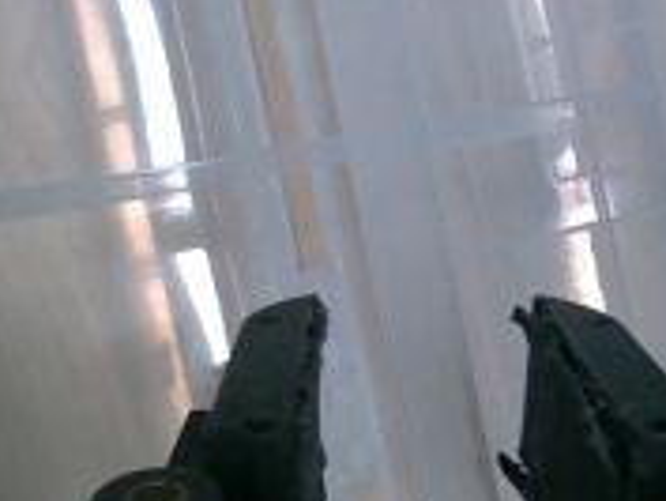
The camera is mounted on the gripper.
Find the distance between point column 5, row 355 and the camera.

I'd estimate 25.5 centimeters.

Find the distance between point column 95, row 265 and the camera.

I'd estimate 26.3 centimeters.

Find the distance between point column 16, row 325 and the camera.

I'd estimate 25.9 centimeters.

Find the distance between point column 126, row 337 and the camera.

I'd estimate 26.0 centimeters.

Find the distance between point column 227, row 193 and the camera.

I'd estimate 27.4 centimeters.

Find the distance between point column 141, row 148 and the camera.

I'd estimate 27.5 centimeters.

